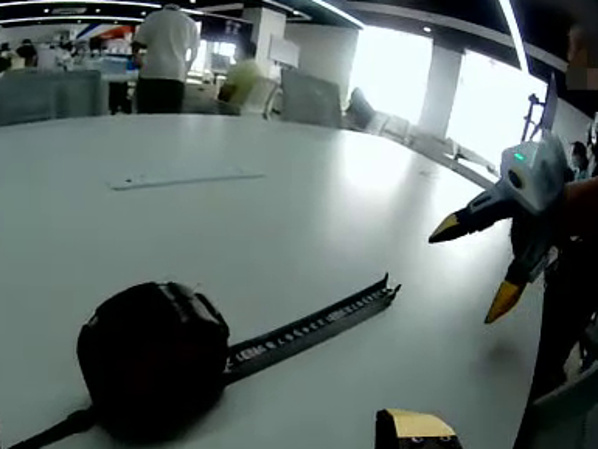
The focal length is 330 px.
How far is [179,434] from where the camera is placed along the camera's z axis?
160 mm

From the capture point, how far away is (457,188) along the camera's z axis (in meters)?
0.988

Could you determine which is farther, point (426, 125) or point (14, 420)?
point (426, 125)

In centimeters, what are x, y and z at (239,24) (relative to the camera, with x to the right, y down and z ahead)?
(-82.0, -366.1, 515.1)

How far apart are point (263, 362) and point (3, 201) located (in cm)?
40.1

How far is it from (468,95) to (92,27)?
628.4 cm

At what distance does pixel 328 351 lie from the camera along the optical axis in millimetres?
259

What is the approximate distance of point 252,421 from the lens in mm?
185

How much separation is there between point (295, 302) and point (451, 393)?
17.5 cm

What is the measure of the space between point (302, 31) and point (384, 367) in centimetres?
700.5

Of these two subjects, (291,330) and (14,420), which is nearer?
(14,420)

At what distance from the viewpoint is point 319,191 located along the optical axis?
1.895 feet

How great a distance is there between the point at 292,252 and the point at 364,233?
0.144 metres

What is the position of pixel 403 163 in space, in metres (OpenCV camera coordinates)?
(0.347, -0.196, 1.030)

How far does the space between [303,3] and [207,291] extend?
5997 millimetres

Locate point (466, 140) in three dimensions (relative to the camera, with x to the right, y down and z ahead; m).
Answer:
(2.552, -1.236, 4.332)

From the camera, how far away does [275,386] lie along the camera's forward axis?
0.706ft

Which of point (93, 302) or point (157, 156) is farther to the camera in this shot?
point (157, 156)

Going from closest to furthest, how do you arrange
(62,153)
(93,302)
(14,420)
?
(14,420) < (93,302) < (62,153)

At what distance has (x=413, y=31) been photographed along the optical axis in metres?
4.567

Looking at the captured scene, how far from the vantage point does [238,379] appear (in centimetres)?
21.0

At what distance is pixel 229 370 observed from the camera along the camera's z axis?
0.679 ft

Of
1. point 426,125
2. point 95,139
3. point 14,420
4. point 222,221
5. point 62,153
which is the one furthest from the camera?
point 426,125
